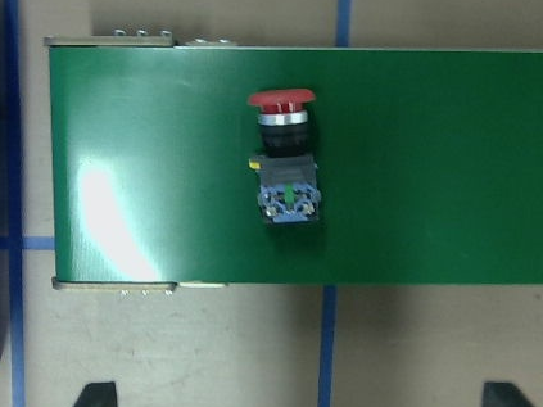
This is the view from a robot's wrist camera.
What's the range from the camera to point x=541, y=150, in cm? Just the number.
37.7
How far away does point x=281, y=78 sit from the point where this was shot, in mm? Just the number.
365
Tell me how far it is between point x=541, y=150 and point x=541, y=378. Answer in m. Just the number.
0.201
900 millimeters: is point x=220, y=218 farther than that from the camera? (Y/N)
N
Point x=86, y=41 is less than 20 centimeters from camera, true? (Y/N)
N
